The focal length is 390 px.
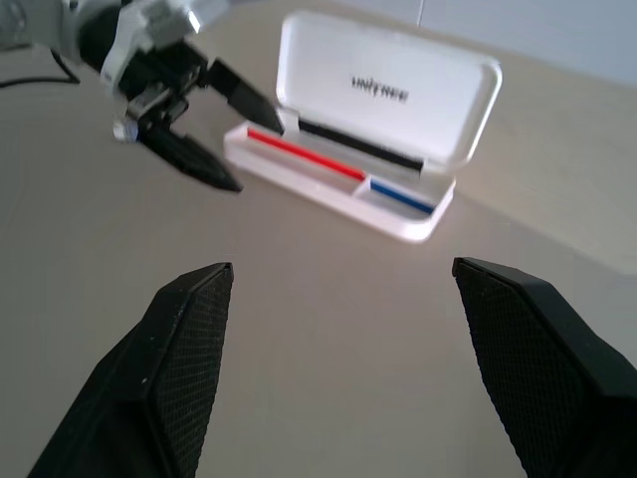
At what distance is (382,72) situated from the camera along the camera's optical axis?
0.36 metres

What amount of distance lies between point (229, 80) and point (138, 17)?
0.08m

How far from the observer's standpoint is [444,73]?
331 millimetres

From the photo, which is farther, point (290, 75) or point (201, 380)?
point (290, 75)

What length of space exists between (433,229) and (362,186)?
2.84 inches

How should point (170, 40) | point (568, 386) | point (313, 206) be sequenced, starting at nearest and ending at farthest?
point (568, 386) → point (170, 40) → point (313, 206)

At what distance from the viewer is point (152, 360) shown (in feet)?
0.20

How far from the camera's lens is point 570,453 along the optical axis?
0.06 metres

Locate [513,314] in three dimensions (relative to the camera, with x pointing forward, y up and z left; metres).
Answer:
(0.076, -0.015, -0.039)

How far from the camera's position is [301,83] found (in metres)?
0.40

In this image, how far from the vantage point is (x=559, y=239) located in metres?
0.34

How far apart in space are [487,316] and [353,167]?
11.94 inches

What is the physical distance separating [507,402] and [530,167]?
40.8 cm

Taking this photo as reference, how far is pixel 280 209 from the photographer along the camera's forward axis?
33.8cm

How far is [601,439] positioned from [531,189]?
386 mm

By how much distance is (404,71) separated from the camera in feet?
1.13

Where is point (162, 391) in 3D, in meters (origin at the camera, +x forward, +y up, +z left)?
(0.061, -0.024, 0.023)

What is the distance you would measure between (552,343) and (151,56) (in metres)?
0.27

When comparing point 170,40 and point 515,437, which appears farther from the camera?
point 170,40

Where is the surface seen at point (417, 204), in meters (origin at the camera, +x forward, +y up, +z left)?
(0.348, 0.028, -0.092)

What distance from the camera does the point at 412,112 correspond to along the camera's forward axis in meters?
0.36

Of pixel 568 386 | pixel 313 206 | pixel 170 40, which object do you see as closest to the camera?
pixel 568 386
